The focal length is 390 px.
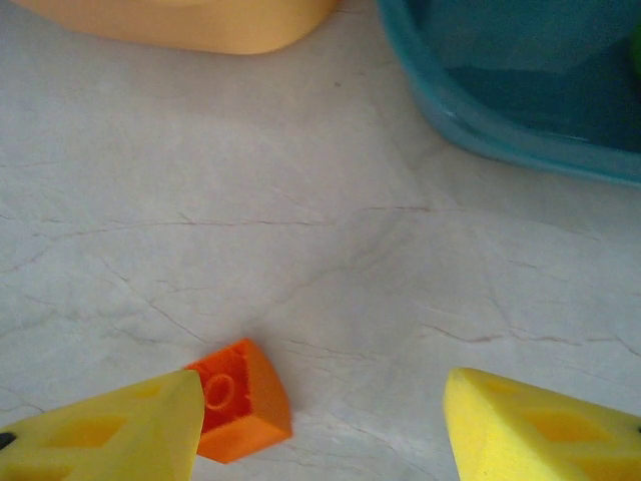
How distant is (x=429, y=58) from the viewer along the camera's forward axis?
8.4cm

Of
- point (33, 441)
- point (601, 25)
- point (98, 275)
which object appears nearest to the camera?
point (33, 441)

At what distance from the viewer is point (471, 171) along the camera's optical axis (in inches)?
5.78

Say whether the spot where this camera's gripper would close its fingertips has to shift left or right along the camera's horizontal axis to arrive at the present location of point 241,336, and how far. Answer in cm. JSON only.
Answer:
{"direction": "left", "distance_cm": 3.2}

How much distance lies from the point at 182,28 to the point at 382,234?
3.87 inches

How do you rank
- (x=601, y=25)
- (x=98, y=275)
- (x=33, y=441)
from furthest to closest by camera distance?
(x=98, y=275), (x=601, y=25), (x=33, y=441)

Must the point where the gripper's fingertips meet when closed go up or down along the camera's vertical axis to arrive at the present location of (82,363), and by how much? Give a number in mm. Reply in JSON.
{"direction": "down", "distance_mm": 20}

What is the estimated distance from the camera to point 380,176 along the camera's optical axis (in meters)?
0.152

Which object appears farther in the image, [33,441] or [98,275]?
[98,275]

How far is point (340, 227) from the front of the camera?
0.156 metres

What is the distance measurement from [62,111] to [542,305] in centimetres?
21.4

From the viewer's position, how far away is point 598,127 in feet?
0.449

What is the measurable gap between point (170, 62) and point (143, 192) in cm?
5.6

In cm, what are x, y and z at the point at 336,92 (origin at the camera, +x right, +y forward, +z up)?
(0.8, 15.4, 5.8)

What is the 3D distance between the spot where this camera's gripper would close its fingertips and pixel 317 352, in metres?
0.067

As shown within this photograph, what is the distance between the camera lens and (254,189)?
16.0cm

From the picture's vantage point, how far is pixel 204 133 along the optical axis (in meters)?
0.163

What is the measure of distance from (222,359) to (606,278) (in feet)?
0.476

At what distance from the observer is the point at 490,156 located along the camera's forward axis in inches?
5.52

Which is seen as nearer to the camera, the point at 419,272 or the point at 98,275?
the point at 419,272

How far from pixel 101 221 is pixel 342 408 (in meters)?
0.130

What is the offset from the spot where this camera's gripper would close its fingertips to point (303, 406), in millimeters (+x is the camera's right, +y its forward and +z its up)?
(-6, 68, -32)

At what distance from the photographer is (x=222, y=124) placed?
162 mm

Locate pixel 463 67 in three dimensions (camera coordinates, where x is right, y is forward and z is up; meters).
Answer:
(0.054, 0.143, 0.064)

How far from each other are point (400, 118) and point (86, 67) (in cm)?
13.7

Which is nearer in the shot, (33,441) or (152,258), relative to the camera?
(33,441)

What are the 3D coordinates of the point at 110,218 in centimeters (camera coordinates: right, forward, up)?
(-9.0, 17.1, 1.0)
